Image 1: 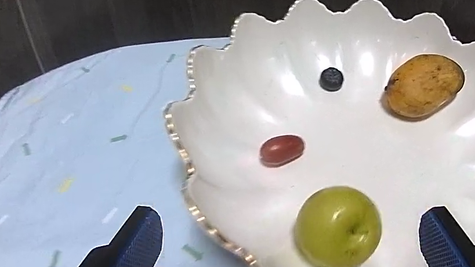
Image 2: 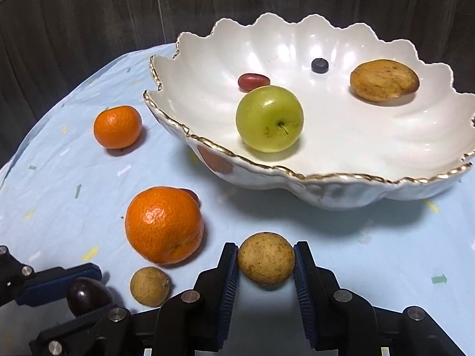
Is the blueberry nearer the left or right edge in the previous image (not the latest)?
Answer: Right
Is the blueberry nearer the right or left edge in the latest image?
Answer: Right
